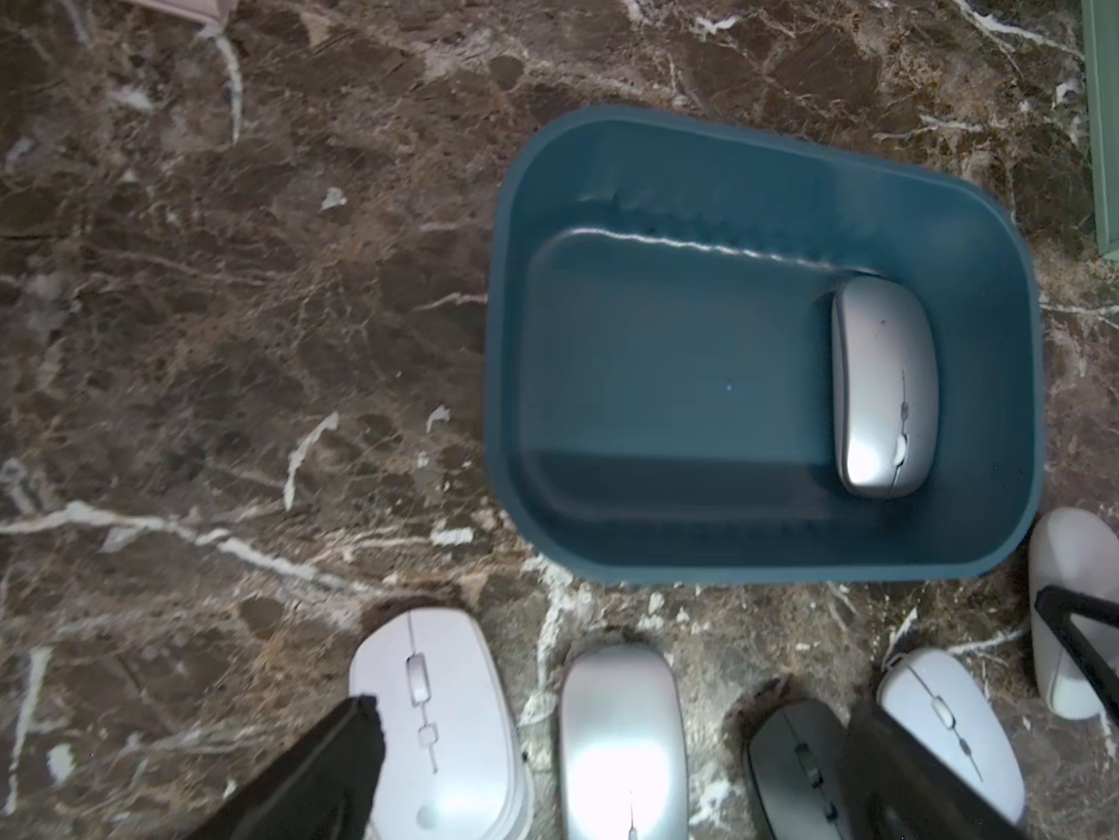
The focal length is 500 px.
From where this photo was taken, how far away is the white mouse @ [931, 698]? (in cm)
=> About 25.3 centimeters.
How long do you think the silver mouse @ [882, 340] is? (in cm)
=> Roughly 10.7 centimeters at its longest.
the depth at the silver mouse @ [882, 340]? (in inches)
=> It's about 9.9 inches away.
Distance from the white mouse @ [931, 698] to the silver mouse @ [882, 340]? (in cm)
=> The distance is about 17.2 centimeters.
